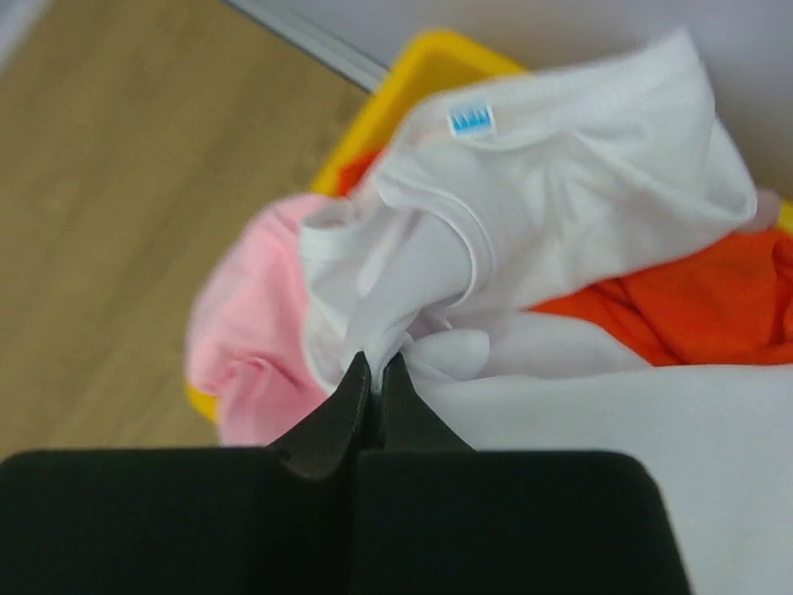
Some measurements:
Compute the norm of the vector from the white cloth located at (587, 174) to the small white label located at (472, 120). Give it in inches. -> ~2.0 inches.
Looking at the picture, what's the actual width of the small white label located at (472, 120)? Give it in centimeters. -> ~1.7 centimeters.
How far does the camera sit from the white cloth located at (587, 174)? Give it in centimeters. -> ~19.0 centimeters.
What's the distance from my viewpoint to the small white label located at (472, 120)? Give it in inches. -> ~7.4 inches.
